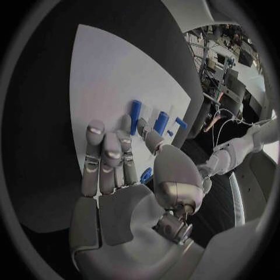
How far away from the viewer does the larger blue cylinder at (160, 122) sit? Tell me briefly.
About 15.3 cm.
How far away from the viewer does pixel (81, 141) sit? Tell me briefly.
About 9.5 cm.
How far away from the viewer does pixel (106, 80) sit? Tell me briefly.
About 8.0 cm.
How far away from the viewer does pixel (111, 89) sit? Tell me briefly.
About 9.0 cm.
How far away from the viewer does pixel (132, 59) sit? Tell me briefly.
About 8.2 cm.
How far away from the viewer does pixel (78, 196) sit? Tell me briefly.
About 15.0 cm.
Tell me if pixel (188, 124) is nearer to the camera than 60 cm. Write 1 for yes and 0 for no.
1
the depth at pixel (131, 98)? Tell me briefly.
Roughly 11.3 cm from the viewpoint.
